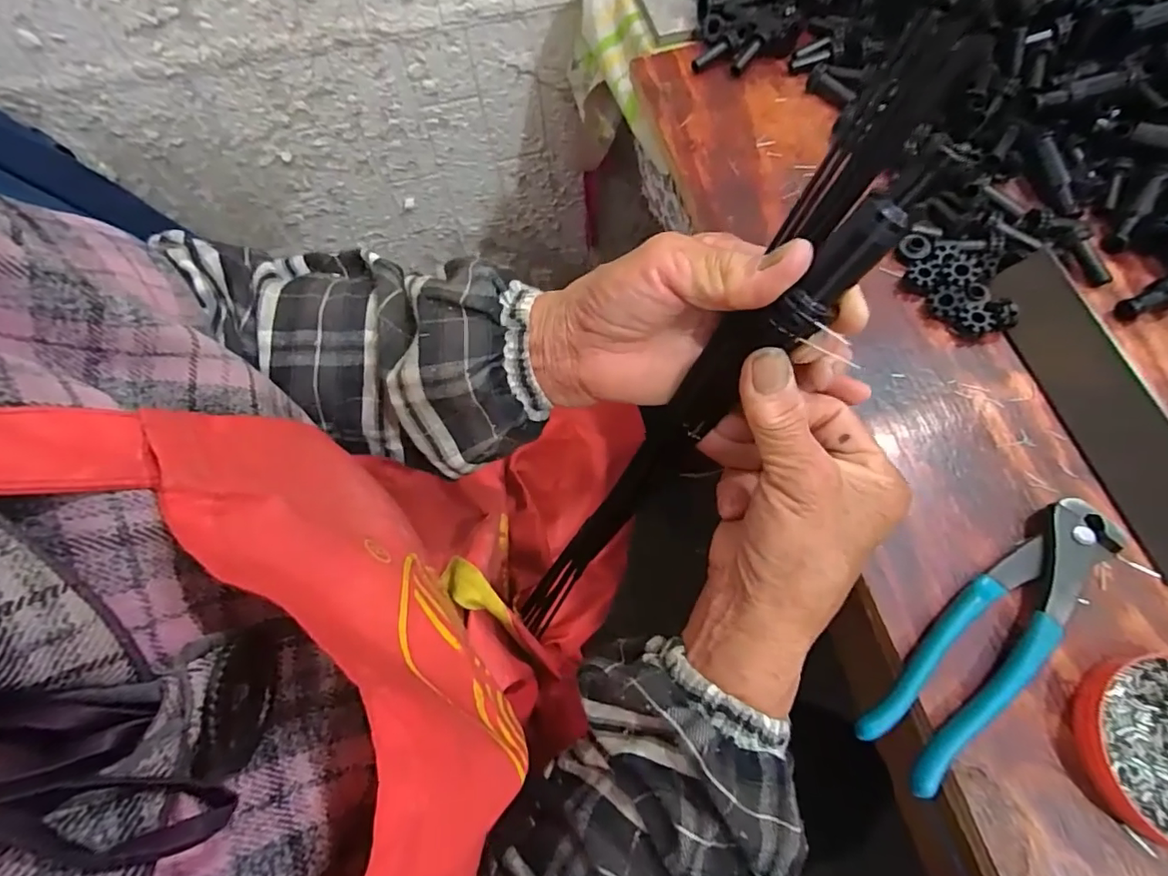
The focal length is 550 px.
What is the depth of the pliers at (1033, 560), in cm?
26.4
